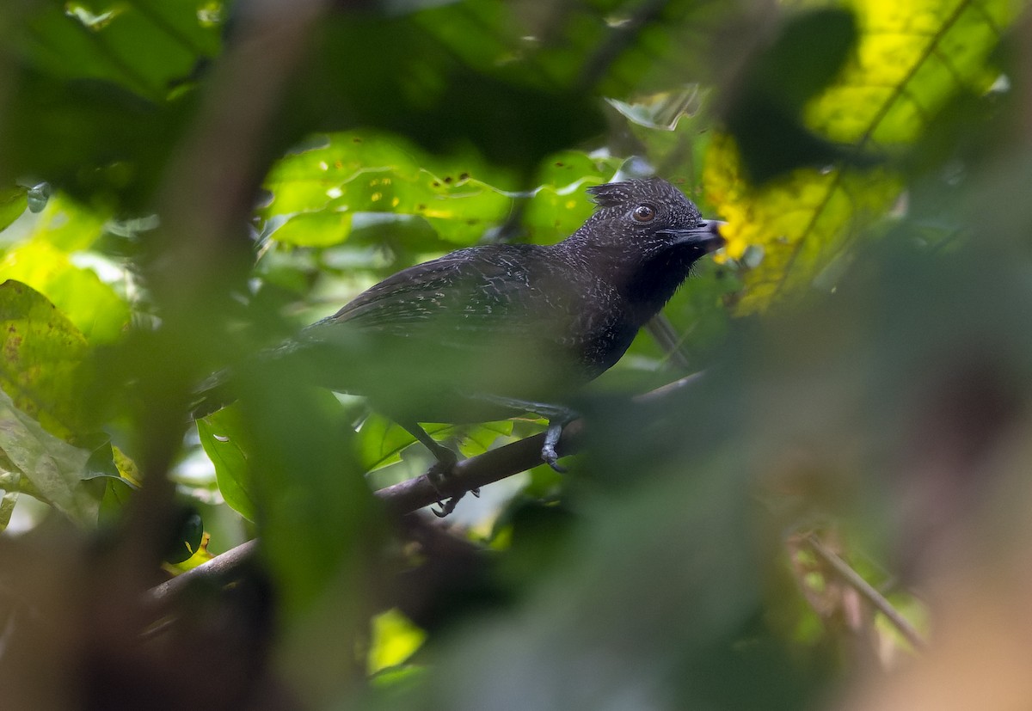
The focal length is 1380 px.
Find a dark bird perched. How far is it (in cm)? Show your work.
Position in the image: (509, 319)
Endpoints: (195, 413), (719, 236)
Apparent size = sqrt((719 - 195)**2 + (413 - 236)**2) = 553 px
Actual size ~ 20.5 cm
Depth = focal length * actual size / apparent size = 1380 * 20.5 / 553 = 51.2 cm
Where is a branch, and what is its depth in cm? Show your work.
Position in the image: (426, 493)
Endpoints: (154, 591), (698, 376)
Apparent size = sqrt((698 - 154)**2 + (591 - 376)**2) = 585 px
Actual size ~ 18.1 cm
Depth = focal length * actual size / apparent size = 1380 * 18.1 / 585 = 42.7 cm
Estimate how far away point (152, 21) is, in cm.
43.8
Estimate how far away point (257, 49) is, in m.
0.347
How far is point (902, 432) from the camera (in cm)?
28.1
